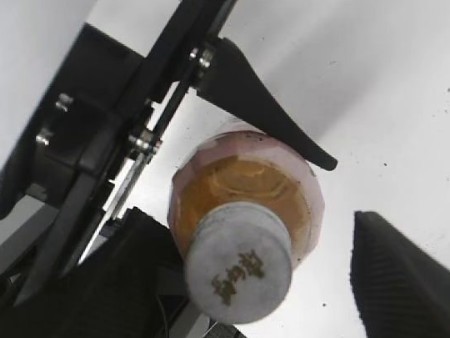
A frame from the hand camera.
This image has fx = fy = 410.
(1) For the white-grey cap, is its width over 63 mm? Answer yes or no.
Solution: no
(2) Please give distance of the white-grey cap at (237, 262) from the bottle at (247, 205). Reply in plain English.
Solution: I'd say 20 mm.
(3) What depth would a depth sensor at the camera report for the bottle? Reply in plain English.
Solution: It's about 123 mm away.
